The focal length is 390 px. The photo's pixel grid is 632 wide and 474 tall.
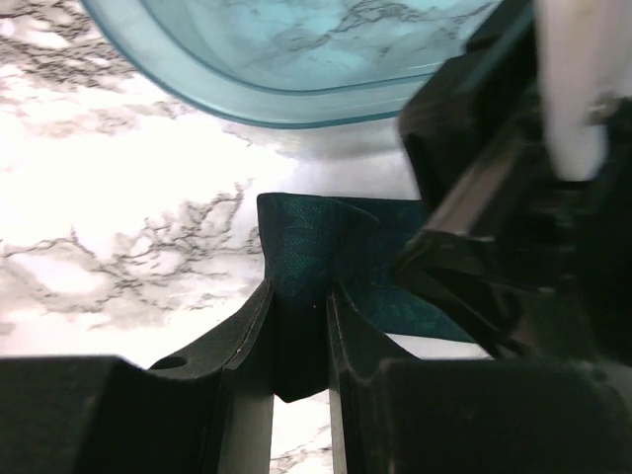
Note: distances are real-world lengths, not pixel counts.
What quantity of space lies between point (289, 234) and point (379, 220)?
0.284 ft

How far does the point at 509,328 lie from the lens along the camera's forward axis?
88 mm

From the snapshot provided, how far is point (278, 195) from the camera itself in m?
0.129

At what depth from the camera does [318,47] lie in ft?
0.643

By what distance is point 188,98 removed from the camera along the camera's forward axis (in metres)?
0.122

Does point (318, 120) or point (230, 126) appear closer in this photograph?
point (318, 120)

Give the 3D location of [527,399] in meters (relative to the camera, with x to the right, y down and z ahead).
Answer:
(0.017, 0.013, 0.032)

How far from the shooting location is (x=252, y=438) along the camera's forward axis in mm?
95

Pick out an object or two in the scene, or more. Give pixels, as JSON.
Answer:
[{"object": "tie", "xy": [326, 248]}]

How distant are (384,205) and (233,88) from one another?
0.105m

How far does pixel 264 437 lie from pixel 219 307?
111mm

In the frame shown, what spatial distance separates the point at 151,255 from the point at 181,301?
3.0 cm

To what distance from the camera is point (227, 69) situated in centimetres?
19.7

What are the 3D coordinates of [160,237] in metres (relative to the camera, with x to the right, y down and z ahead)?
(-0.086, -0.002, 0.210)

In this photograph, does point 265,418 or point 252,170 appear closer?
point 265,418

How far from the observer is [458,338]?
218 millimetres

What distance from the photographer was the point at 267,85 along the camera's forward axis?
0.199 m

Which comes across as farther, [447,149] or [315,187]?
[315,187]
